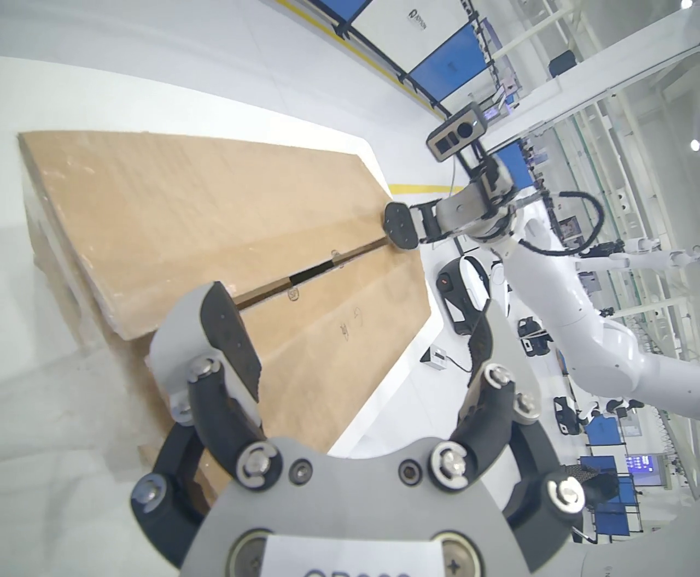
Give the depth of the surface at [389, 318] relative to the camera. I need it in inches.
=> About 11.2 in.
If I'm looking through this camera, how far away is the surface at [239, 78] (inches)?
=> Its depth is about 51.6 in.
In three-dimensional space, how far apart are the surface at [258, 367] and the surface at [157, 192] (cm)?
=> That's roughly 12.4 cm.
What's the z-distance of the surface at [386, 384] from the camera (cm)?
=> Maybe 51.0 cm.
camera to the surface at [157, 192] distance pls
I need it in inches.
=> Somewhere near 5.8 in.
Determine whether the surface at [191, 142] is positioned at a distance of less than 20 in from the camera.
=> yes
